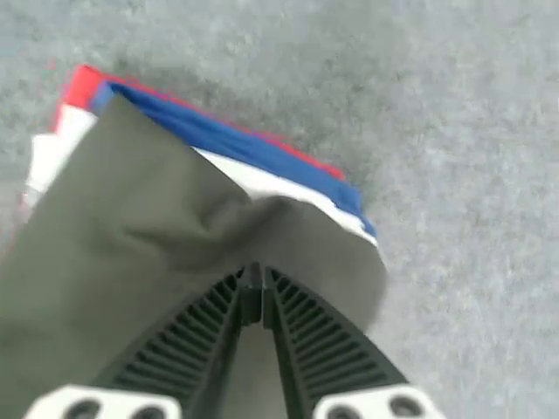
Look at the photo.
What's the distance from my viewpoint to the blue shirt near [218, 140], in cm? 18.6
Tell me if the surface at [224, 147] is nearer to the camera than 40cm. yes
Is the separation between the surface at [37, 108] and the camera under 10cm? no
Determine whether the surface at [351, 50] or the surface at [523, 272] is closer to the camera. surface at [351, 50]
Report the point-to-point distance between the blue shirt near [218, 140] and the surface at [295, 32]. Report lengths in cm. 9.0
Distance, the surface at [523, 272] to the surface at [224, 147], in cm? 24.0
